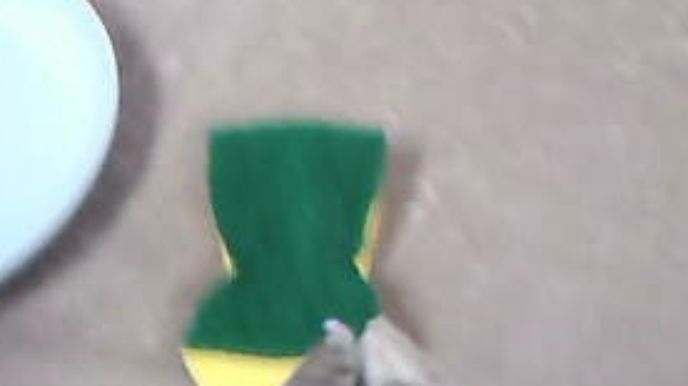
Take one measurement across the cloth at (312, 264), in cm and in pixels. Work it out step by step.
Physical size: about 5.5 cm
Edges: (221, 256), (373, 271)
Size in pixels = sqrt((373 - 221)^2 + (271 - 256)^2) = 153 px
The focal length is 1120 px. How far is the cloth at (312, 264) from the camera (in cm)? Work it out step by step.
Depth = focal length * physical size / size in pixels = 1120 * 5.5 / 153 = 40.3 cm
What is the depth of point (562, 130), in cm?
45.3
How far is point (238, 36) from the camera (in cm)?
49.1
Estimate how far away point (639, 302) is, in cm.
40.6
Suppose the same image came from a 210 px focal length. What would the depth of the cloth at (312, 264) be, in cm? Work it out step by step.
Depth = focal length * physical size / size in pixels = 210 * 5.5 / 153 = 7.5 cm
